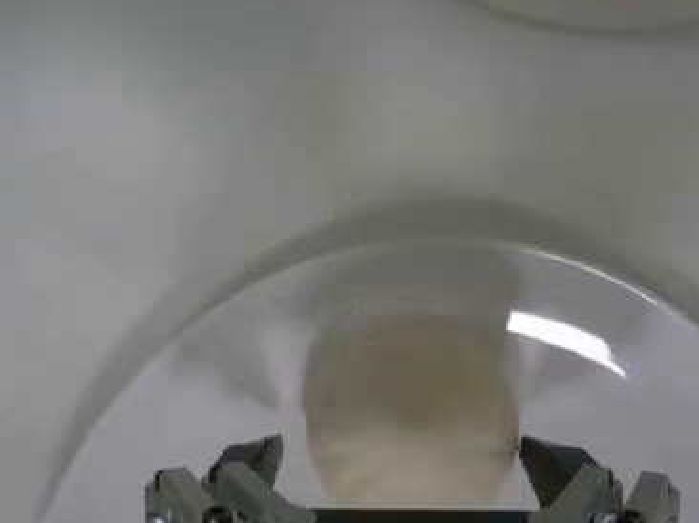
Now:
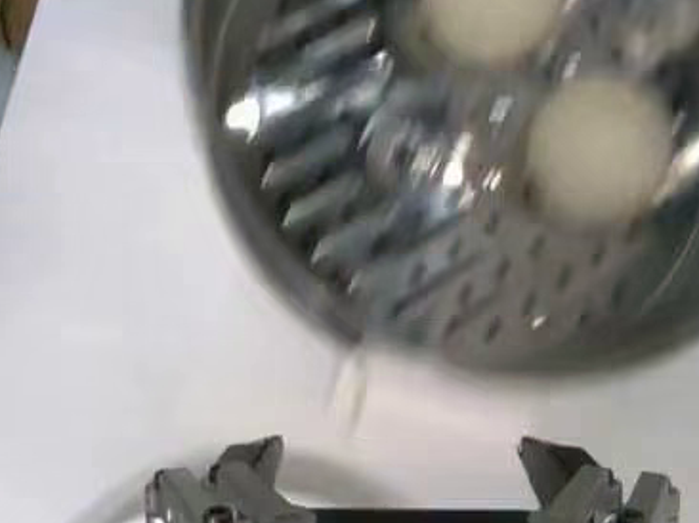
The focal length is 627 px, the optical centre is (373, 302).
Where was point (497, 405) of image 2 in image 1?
out of view
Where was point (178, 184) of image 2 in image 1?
out of view
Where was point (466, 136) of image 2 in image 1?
out of view
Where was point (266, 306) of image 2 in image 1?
out of view
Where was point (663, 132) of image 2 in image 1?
out of view
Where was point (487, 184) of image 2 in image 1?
out of view
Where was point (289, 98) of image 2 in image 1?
out of view
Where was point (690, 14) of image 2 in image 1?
out of view
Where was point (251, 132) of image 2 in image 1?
out of view
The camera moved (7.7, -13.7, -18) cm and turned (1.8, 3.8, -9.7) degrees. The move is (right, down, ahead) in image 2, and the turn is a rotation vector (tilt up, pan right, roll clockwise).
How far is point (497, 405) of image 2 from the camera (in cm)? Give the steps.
Same point in image 1: out of view, so can't triangulate
Depth by eye ≈ 47.3 cm
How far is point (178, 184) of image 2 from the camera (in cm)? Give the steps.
Same point in image 1: out of view, so can't triangulate
Depth by eye ≈ 45.6 cm
